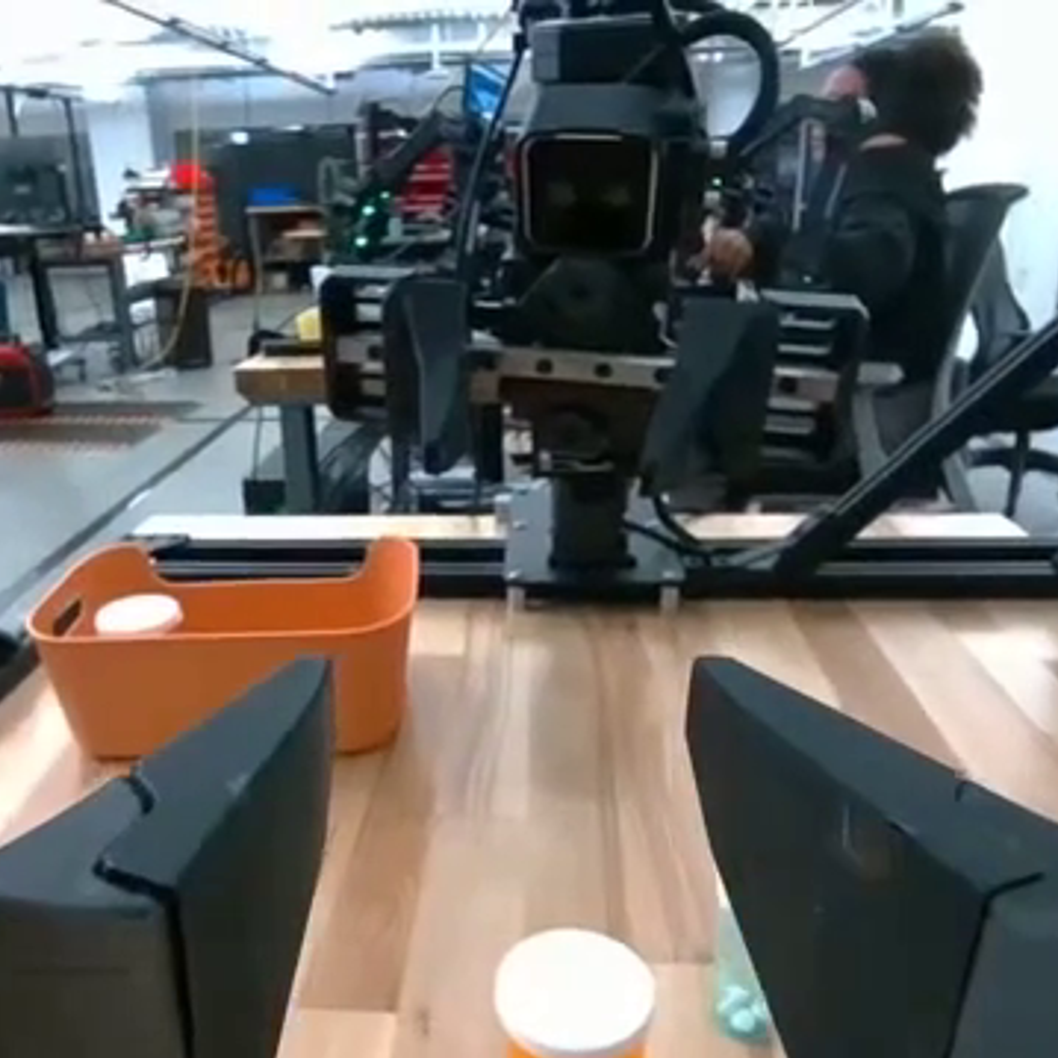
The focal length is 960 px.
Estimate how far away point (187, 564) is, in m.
0.741
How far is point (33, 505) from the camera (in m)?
3.638
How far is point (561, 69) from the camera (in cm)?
34.9
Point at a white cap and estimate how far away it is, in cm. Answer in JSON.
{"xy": [576, 988], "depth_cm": 27.2}
